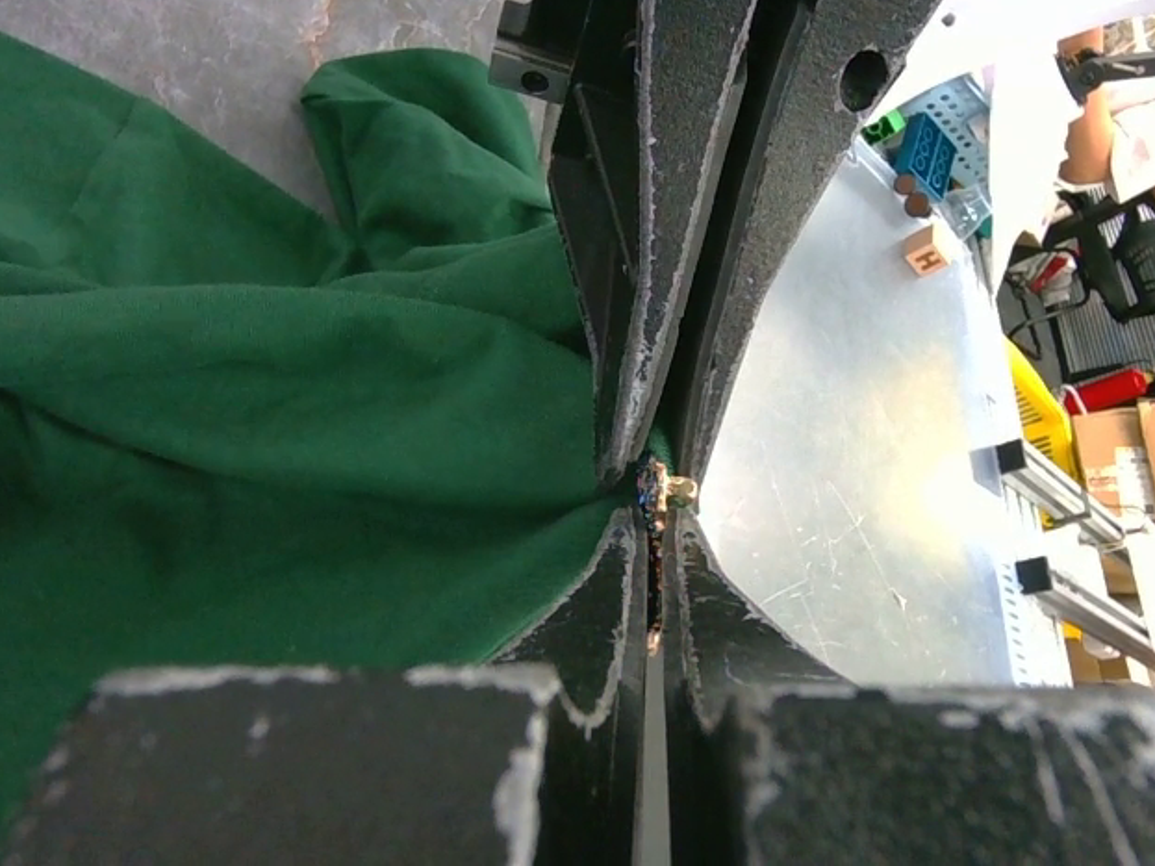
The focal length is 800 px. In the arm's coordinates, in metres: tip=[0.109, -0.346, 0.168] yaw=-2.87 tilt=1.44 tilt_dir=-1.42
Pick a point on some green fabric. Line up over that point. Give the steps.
Green fabric: at (232, 403)
Where the gripper would land: (415, 626)
Gap right in the picture ≈ -0.056 m
Gap up in the picture ≈ 0.046 m
Picture right, in the arm's axes = (cos(yaw), sin(yaw)) = (cos(-2.87), sin(-2.87)) = (-0.963, -0.268)
Picture up, in the arm's axes = (-sin(yaw), cos(yaw)) = (0.268, -0.963)
Move = gap right × picture right + gap up × picture up = -0.056 × (-0.963, -0.268) + 0.046 × (0.268, -0.963) = (0.066, -0.029) m
Goal = tip + move = (0.109, -0.346) + (0.066, -0.029) = (0.175, -0.375) m
Distance to move = √(0.066² + (-0.029)²) = 0.072 m
Lined up to begin with (within 0.02 m)? 0.072 ≥ 0.02, so no
